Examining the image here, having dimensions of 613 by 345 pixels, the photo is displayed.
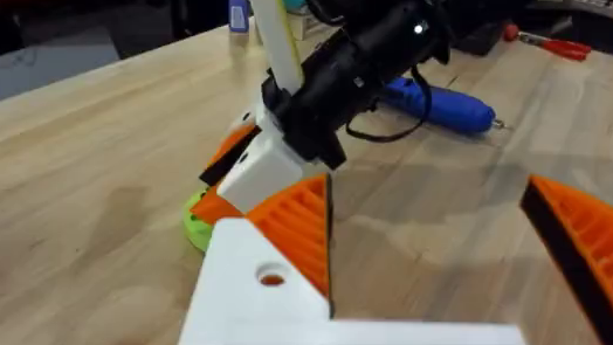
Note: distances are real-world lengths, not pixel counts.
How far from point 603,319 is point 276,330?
0.295 feet

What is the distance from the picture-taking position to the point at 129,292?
0.34 meters

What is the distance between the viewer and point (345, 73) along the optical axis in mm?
281

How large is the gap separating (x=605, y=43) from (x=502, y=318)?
89.0 cm

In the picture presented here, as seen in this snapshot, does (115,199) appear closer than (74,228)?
No

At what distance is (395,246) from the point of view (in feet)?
1.27

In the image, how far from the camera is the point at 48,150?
47.6 cm

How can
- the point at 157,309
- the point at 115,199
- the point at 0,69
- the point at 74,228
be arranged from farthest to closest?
1. the point at 0,69
2. the point at 115,199
3. the point at 74,228
4. the point at 157,309

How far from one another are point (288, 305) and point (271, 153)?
0.611ft

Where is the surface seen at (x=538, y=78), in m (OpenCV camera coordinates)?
(0.389, -0.157, 0.696)

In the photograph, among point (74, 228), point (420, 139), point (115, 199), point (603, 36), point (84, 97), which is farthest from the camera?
point (603, 36)

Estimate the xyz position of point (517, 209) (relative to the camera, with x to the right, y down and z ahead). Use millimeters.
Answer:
(220, 39, 435)

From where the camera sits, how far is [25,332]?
0.31 m

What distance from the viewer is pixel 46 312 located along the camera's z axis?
0.32 meters

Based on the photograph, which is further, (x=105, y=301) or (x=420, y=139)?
(x=420, y=139)

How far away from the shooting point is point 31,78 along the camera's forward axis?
4.285ft

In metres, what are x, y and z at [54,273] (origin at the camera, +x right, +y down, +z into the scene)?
(-0.200, 0.080, 0.349)

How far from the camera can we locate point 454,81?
0.67 m

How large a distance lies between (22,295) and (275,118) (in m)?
0.24

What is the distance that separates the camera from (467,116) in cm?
51.8

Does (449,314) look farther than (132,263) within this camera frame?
No

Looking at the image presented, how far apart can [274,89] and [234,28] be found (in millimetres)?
534

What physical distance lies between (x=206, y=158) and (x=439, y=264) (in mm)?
269
